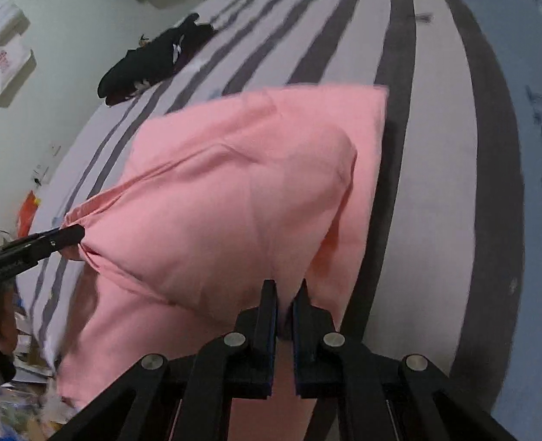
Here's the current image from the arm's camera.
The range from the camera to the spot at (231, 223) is 6.0 in.
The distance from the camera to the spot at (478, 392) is 3.7 in.
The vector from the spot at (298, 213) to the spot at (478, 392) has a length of 6.1 in.
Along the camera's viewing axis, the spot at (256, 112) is 8.3 in out.
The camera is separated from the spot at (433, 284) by 5.4 in.
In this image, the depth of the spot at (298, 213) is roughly 5.4 in.
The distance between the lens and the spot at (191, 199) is 6.8 in.
